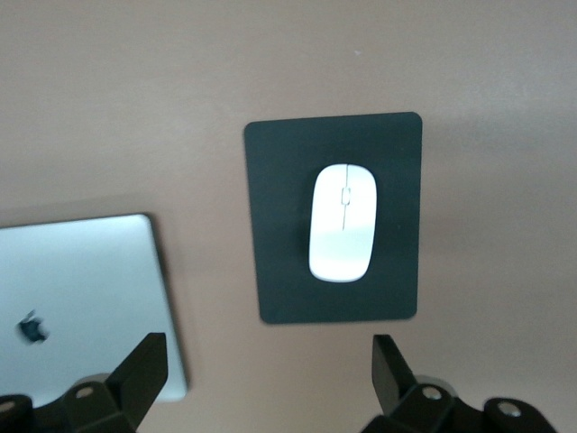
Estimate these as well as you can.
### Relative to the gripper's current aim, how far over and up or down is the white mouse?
5.7 cm right and 5.3 cm up

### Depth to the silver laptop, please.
35.7 cm

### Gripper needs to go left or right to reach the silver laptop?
left

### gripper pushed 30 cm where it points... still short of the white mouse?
nope

